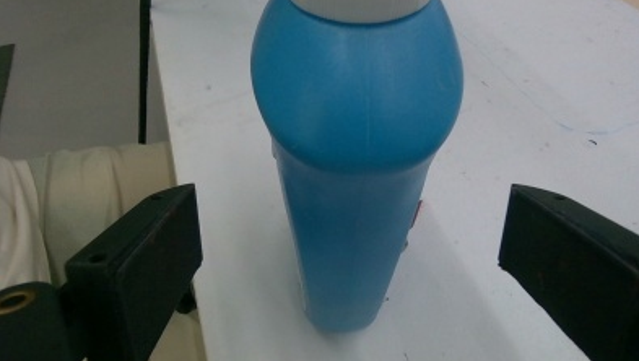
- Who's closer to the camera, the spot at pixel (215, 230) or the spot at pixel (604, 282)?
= spot at pixel (604, 282)
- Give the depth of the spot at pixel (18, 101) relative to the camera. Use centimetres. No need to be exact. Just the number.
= 116
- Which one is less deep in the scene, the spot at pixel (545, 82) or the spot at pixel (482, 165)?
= spot at pixel (482, 165)
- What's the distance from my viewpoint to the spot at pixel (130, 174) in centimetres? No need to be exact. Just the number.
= 41
